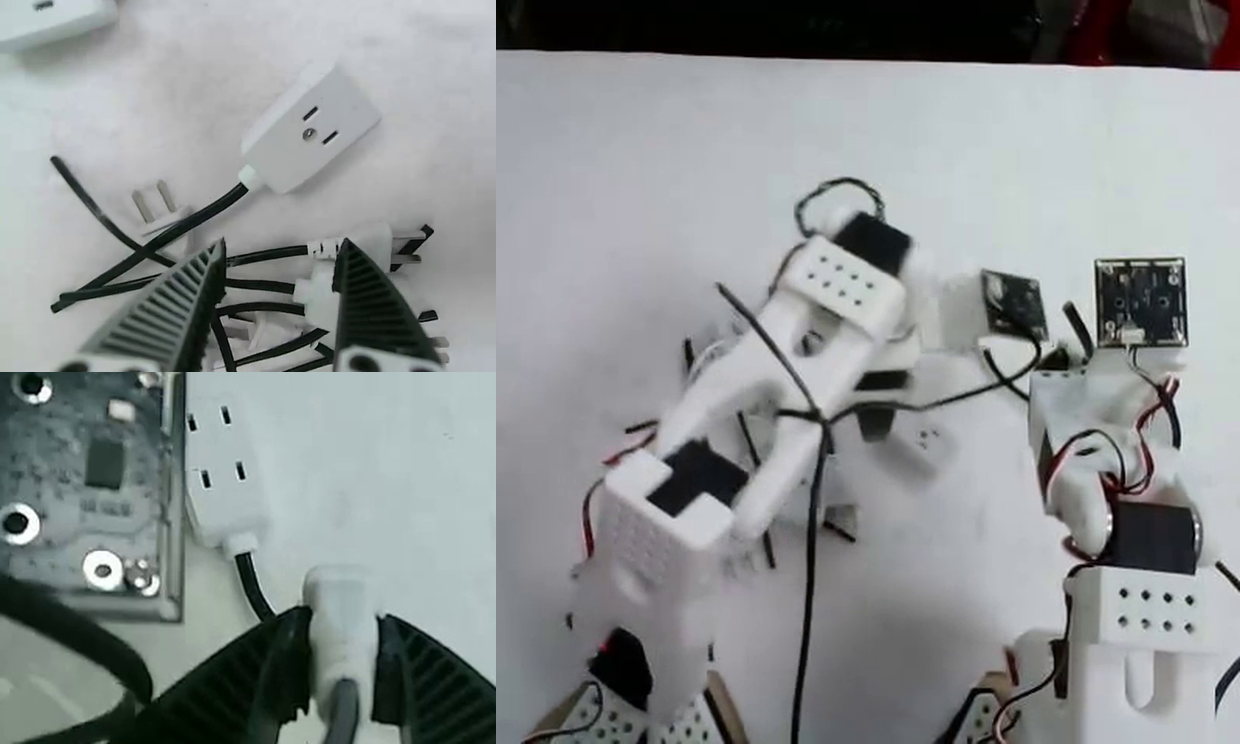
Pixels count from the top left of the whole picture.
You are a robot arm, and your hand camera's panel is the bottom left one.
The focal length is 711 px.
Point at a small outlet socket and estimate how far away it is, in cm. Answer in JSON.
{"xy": [223, 476], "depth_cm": 24.2}
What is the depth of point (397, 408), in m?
0.28
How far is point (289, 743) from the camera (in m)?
0.23
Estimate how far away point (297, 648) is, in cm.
12.7
